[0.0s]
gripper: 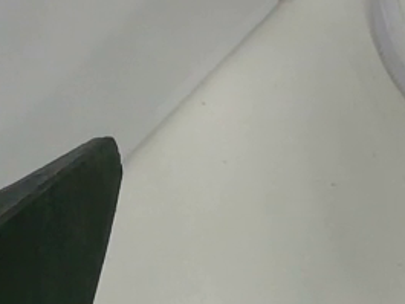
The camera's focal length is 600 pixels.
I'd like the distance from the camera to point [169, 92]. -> Close to 49.3cm.
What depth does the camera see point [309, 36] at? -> Somewhere near 53.2cm.
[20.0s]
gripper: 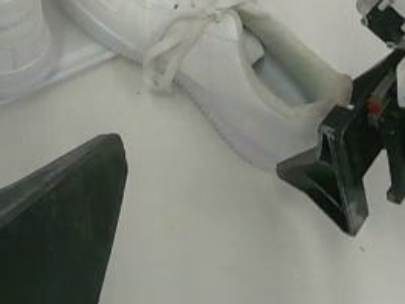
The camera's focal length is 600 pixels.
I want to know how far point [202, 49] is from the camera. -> Depth: 43.6cm.
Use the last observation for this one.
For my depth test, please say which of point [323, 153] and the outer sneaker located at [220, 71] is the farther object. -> The farther one is the outer sneaker located at [220, 71].
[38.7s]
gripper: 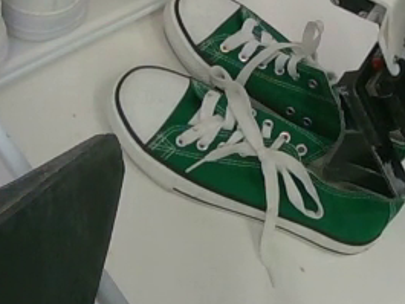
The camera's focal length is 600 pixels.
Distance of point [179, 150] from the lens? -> That's 49.3cm.
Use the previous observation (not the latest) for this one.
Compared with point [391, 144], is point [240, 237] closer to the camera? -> no
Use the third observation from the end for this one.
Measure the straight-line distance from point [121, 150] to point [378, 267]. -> About 22.6cm apart.
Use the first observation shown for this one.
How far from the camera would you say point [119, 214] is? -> 51.9cm or so.
